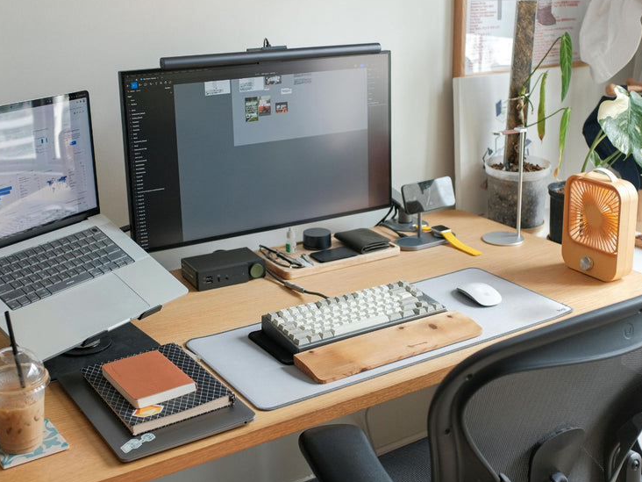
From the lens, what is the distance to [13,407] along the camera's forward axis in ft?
3.52

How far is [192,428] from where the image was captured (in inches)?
45.3

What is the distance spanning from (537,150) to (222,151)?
1071 millimetres

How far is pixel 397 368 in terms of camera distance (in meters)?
1.32

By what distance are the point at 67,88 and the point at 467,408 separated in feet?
3.56

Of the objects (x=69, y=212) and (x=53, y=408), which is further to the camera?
(x=69, y=212)

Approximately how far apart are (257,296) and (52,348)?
1.52 ft

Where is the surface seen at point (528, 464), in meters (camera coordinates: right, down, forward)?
(0.29, 0.31, 1.11)

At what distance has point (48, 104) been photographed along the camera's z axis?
4.53 feet

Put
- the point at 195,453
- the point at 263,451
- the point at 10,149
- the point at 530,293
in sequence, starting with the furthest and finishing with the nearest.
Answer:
the point at 263,451
the point at 530,293
the point at 10,149
the point at 195,453

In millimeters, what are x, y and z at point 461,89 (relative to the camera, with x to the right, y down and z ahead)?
(374, -401, 2098)

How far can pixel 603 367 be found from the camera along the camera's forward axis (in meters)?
1.05

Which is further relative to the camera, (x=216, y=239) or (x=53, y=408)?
(x=216, y=239)

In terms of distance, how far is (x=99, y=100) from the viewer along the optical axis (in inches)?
65.9

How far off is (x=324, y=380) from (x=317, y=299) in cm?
34

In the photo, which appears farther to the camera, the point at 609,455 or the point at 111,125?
the point at 111,125

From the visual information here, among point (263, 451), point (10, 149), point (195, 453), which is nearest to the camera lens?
point (195, 453)

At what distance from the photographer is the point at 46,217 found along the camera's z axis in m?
1.44

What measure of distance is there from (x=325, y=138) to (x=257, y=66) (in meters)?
0.23

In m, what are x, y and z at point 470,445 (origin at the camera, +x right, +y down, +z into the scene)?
(0.20, 0.27, 1.04)

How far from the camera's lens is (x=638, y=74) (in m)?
2.40

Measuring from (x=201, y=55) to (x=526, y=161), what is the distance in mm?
991

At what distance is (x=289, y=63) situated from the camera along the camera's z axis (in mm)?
1639
